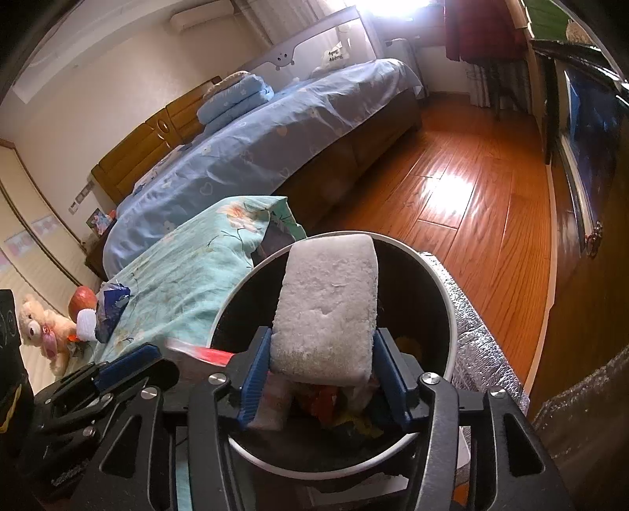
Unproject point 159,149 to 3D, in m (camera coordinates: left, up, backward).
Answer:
(1.607, 1.215, -1.831)

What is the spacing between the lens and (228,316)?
217 mm

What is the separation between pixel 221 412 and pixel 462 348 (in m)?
0.38

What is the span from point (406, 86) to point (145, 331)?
5.098ft

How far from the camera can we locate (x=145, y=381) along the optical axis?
91 millimetres

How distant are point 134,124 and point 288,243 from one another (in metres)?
2.56

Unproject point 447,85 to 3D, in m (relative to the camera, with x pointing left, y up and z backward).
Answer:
(-1.151, 1.654, -1.472)

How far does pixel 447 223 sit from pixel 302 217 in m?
0.53

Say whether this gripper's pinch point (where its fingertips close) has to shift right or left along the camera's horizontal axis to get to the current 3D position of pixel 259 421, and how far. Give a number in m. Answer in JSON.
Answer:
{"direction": "left", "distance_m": 0.038}

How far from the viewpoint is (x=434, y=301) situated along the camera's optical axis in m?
0.17

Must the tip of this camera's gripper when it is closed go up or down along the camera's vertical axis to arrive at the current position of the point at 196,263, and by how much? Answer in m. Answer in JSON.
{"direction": "up", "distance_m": 0.044}

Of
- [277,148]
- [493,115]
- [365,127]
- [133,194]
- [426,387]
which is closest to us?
[426,387]

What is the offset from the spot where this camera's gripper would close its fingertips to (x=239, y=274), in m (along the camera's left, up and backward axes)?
(0.093, 0.031, -0.140)

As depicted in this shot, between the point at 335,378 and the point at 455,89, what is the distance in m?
2.46

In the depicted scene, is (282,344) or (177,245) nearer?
(282,344)

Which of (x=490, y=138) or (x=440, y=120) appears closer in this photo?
(x=490, y=138)

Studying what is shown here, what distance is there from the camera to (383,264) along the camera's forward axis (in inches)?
8.56

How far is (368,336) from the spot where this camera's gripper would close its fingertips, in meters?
0.04

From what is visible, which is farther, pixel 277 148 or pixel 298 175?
pixel 298 175

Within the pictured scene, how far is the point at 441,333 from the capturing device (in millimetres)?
148

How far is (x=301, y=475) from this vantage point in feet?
0.33

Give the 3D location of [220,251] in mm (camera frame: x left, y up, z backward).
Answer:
(117, 22, -271)

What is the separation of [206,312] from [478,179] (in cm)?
110.5

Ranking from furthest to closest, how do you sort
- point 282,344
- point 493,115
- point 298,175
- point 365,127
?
point 493,115 > point 365,127 > point 298,175 > point 282,344

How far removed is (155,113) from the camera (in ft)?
5.46

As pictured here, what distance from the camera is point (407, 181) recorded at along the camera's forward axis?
100.1 centimetres

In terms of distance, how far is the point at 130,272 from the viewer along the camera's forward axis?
378 millimetres
